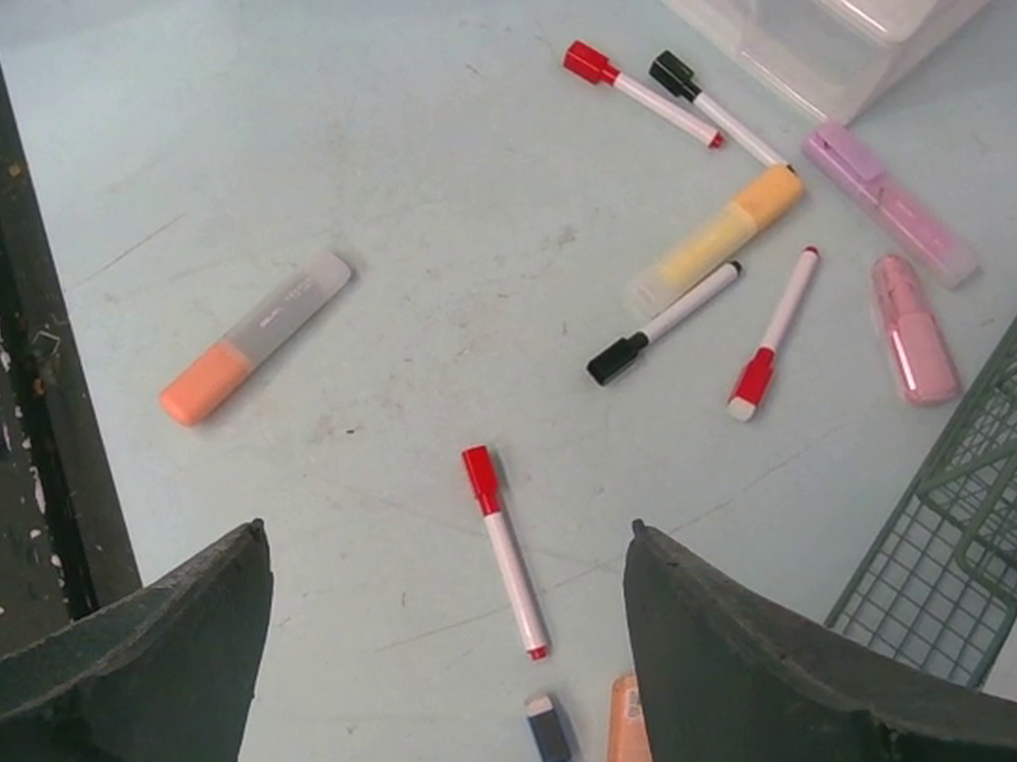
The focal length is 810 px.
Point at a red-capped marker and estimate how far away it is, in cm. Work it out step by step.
Pixel: (478, 457)
Edge pixels: (474, 449), (539, 660)
Apparent span = √((539 − 474)² + (660 − 449)²) = 221 px
Actual span ≈ 10.4 cm
Depth = focal length × actual span ÷ apparent span = 810 × 10.4 ÷ 221 = 38.1 cm
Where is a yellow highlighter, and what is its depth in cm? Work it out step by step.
Pixel: (770, 195)
Edge pixels: (636, 306), (796, 174)
Apparent span = √((796 − 636)² + (306 − 174)²) = 207 px
Actual span ≈ 11.8 cm
Depth = focal length × actual span ÷ apparent span = 810 × 11.8 ÷ 207 = 46.2 cm
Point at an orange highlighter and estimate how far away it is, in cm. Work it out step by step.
Pixel: (223, 366)
Edge pixels: (171, 417), (338, 258)
Apparent span = √((338 − 171)² + (417 − 258)²) = 231 px
Actual span ≈ 12.0 cm
Depth = focal length × actual span ÷ apparent span = 810 × 12.0 ÷ 231 = 42.1 cm
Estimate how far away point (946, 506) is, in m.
0.405
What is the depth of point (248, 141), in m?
0.458
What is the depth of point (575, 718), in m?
0.372
